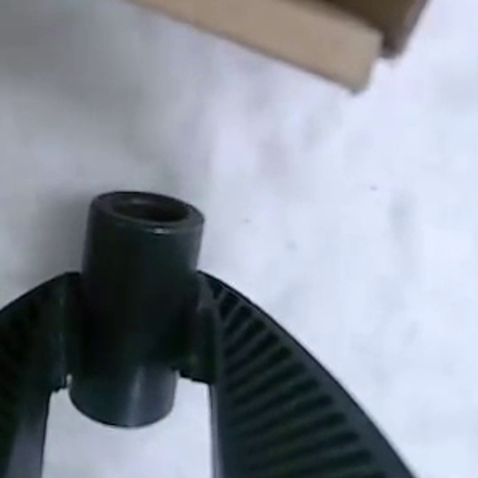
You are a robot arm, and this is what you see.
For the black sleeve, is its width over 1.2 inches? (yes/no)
No
